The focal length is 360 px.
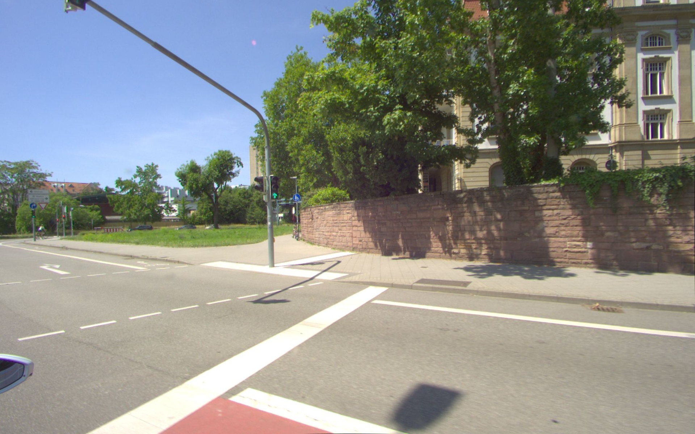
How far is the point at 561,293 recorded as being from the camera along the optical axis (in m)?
7.32

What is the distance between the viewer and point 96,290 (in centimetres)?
845

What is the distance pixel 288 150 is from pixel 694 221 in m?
28.6

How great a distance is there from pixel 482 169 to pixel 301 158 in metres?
14.7

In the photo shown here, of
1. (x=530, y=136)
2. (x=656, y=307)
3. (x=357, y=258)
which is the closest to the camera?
(x=656, y=307)

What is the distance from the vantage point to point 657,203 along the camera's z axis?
8872mm

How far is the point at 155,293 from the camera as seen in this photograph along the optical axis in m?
8.05

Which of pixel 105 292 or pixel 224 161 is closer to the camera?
pixel 105 292

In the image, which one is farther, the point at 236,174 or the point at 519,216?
the point at 236,174

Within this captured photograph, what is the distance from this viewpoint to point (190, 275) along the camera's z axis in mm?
11072

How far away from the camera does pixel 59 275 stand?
1140 cm

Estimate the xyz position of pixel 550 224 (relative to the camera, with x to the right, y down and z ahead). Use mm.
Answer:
(5882, 20, 10345)

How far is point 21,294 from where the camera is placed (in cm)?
810

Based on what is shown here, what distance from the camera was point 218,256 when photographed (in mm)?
16118

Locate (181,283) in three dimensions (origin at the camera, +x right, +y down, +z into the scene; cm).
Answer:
(-450, 156, 958)

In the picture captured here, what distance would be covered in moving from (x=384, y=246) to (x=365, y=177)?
2959 mm

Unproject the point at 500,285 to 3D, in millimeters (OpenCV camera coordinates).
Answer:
(3449, 1359, 8052)

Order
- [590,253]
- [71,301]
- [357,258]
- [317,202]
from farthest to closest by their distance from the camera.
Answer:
[317,202]
[357,258]
[590,253]
[71,301]

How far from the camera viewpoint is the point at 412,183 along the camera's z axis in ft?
44.8

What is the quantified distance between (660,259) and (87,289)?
1420cm

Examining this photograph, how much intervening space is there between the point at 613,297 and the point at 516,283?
1.83m

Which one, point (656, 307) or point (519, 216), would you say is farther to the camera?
point (519, 216)

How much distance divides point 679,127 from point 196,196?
50.2 m
